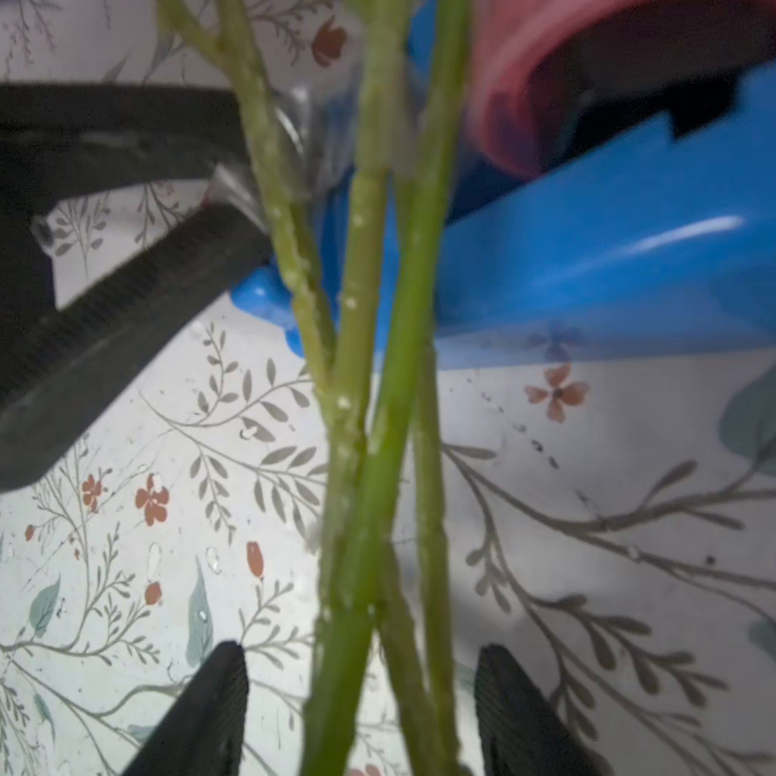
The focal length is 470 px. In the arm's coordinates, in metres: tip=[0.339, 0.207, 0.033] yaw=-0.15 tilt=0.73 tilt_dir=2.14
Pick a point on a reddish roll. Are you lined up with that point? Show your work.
Reddish roll: at (534, 83)
Where the gripper would land if it went straight down: (410, 638)
Gap right in the image ~ 0.040 m
Gap up in the image ~ 0.082 m
Image right, in the arm's axes = (cos(yaw), sin(yaw)) = (cos(-0.15), sin(-0.15)) = (0.989, -0.149)
Image up, in the arm's axes = (-sin(yaw), cos(yaw)) = (0.149, 0.989)
Move = gap right * image right + gap up * image up = 0.040 * (0.989, -0.149) + 0.082 * (0.149, 0.989) = (0.052, 0.075) m
Target = tip + move = (0.339, 0.207) + (0.052, 0.075) = (0.391, 0.282) m
Length of the move = sqrt(0.052**2 + 0.075**2) = 0.091 m
Lined up (within 0.02 m)? 0.091 >= 0.02, so no
